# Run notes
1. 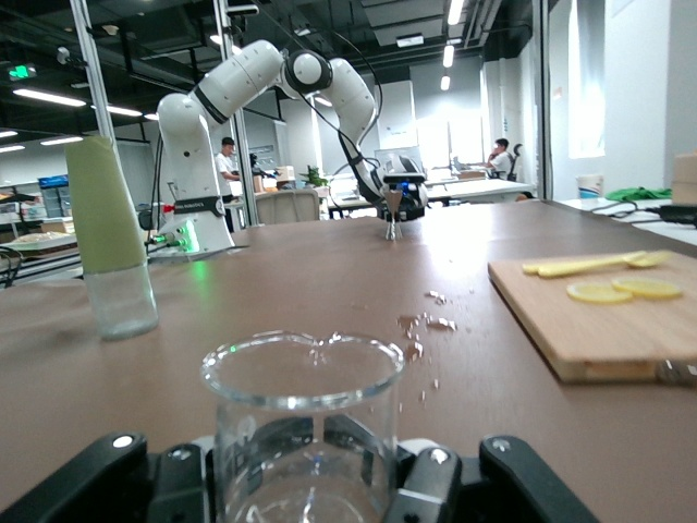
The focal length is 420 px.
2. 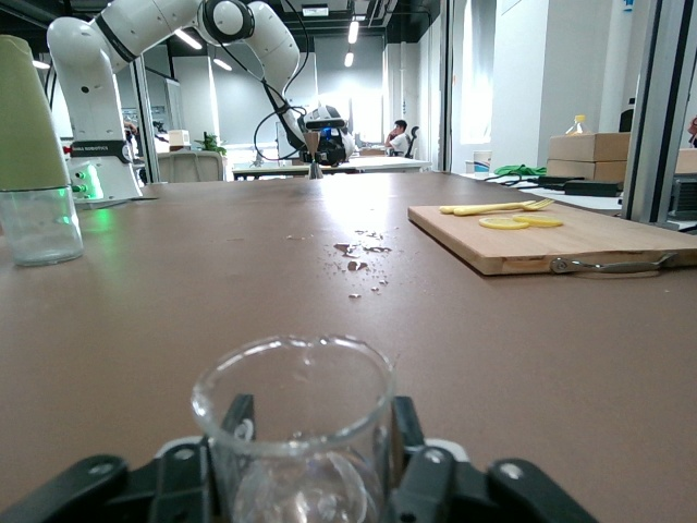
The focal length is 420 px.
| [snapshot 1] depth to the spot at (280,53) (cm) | 107.0 |
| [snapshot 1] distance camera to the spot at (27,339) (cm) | 53.3 |
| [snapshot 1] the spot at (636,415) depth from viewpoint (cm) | 25.2 |
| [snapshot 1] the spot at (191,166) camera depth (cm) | 103.9 |
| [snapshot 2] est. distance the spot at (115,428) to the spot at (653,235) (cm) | 48.6 |
